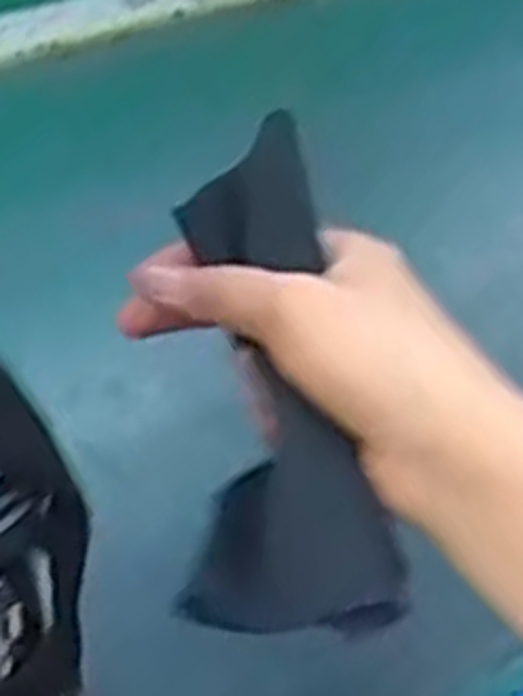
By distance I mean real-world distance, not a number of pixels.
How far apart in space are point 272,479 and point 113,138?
1.418 feet

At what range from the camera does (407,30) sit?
2.773 feet

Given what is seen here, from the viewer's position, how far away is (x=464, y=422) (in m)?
0.378

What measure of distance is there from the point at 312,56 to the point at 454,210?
0.607 feet

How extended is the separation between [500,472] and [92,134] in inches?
18.68

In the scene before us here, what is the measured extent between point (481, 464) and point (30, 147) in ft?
1.498

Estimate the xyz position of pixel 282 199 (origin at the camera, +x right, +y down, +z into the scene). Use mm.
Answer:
(7, -49, 436)

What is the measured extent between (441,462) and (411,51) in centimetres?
51.5

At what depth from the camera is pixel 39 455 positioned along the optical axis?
378mm

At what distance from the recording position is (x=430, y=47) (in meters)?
0.845

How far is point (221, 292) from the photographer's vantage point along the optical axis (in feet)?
1.375

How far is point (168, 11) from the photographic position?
0.823m

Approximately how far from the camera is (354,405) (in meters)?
0.397

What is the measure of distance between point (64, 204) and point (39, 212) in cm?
1.7

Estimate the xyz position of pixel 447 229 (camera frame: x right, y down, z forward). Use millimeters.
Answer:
(102, -65, 716)

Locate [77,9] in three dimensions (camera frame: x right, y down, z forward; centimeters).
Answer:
(-11.4, -21.1, 83.5)

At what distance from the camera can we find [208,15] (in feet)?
2.749

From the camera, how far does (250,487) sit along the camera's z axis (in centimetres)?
40.6
